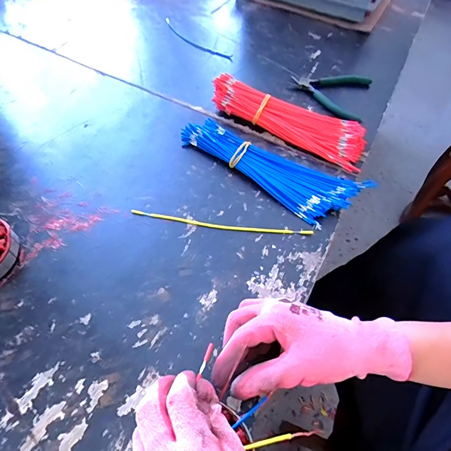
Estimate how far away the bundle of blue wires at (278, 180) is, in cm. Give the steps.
Opposite edges: (181, 139), (349, 204)
Physical span ≈ 25.6 cm
Apparent span = √((349 − 181)² + (204 − 139)²) = 180 px
Focal length ≈ 330 px
Depth = focal length × physical span ÷ apparent span = 330 × 25.6 ÷ 180 = 46.9 cm
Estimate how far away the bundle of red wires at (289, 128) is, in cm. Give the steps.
Opposite edges: (213, 79), (363, 151)
Physical span ≈ 26.2 cm
Apparent span = √((363 − 213)² + (151 − 79)²) = 166 px
Depth = focal length × physical span ÷ apparent span = 330 × 26.2 ÷ 166 = 52.1 cm
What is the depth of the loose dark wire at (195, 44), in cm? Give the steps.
Opposite edges: (165, 21), (232, 61)
Physical span ≈ 16.0 cm
Apparent span = √((232 − 165)² + (61 − 21)²) = 78 px
Depth = focal length × physical span ÷ apparent span = 330 × 16.0 ÷ 78 = 67.7 cm
